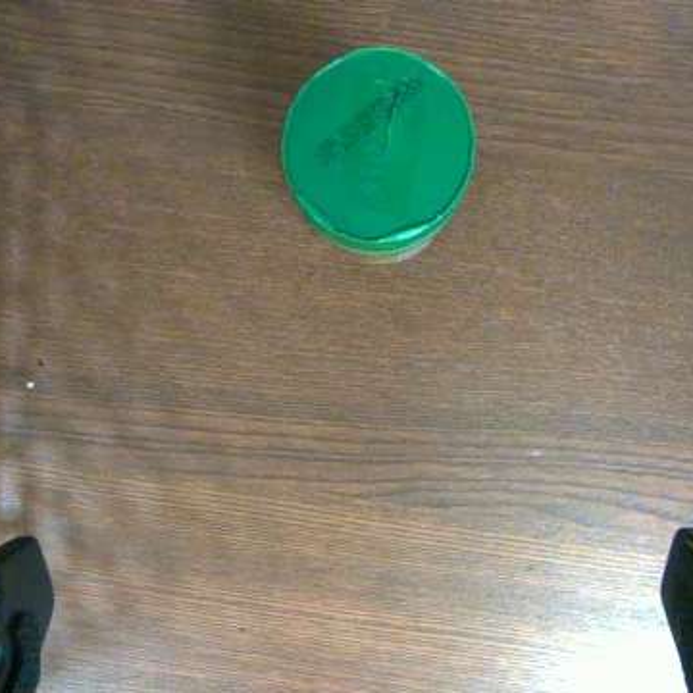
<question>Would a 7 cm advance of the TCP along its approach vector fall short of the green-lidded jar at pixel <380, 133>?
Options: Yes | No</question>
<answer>Yes</answer>
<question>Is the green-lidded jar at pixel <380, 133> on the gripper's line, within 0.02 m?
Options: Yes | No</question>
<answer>No</answer>
